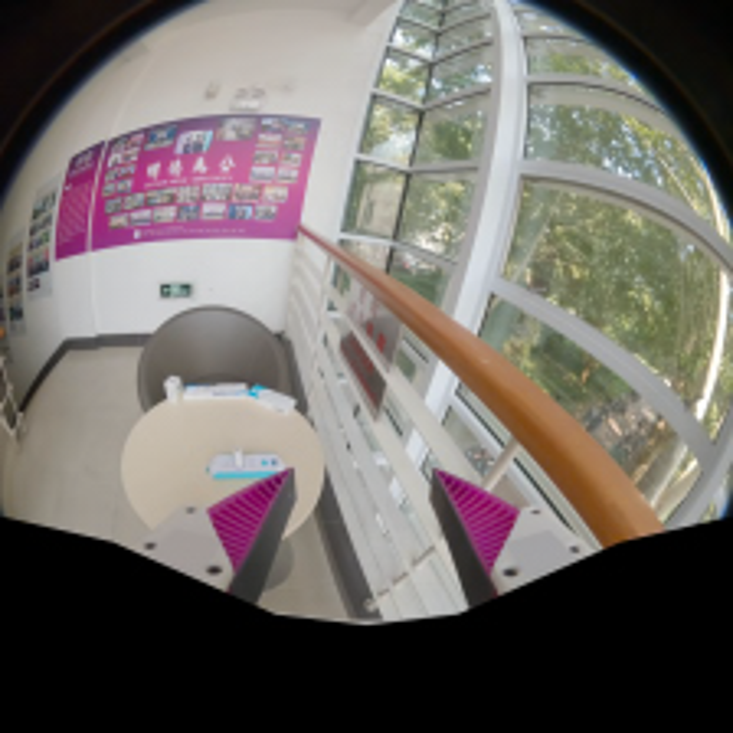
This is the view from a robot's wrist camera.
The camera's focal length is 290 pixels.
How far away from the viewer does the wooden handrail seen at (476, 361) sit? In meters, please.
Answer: About 0.38 metres.
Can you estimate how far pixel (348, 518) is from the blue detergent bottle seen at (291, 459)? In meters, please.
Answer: No blue detergent bottle visible.
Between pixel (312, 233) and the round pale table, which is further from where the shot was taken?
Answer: Pixel (312, 233).
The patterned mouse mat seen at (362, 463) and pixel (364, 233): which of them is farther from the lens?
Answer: Patterned mouse mat not found.
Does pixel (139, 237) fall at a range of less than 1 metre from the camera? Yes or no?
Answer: No.
